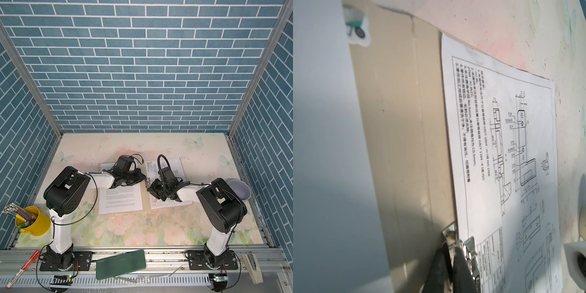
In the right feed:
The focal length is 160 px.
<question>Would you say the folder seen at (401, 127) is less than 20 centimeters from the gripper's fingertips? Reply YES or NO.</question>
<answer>YES</answer>
